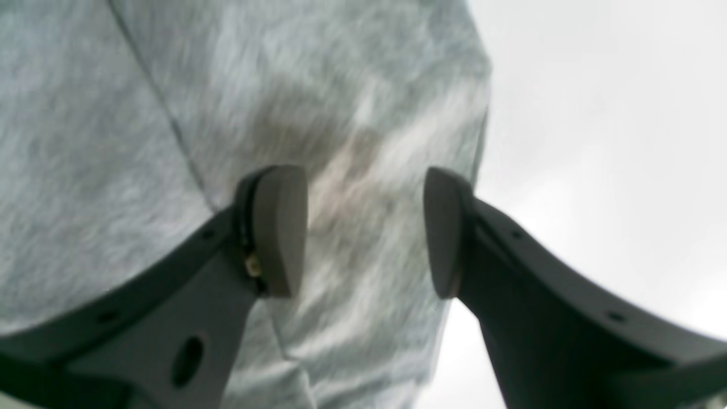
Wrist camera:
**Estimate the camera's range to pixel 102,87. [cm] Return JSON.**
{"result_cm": 13.9}

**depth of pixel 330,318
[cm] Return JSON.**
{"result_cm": 17.2}

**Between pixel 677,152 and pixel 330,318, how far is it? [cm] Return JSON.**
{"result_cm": 23.9}

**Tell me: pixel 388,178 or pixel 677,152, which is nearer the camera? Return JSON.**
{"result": "pixel 388,178"}

